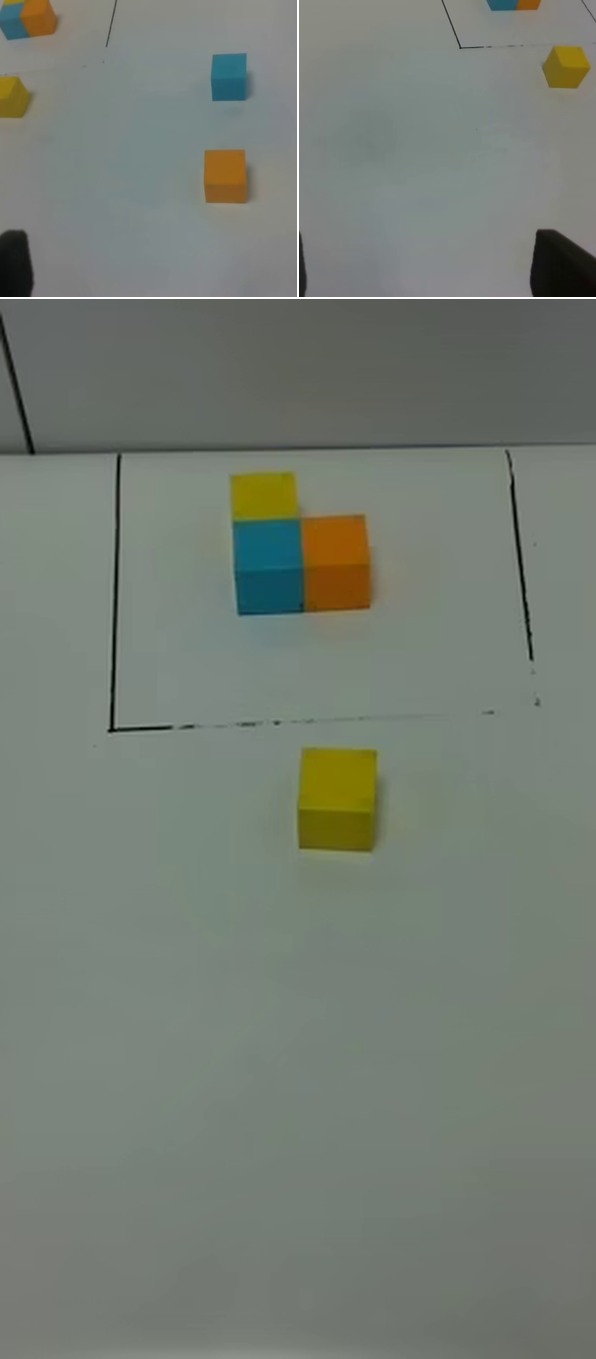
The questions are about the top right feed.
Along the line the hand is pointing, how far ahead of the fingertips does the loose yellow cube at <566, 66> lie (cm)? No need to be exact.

38

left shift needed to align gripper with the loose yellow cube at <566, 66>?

No

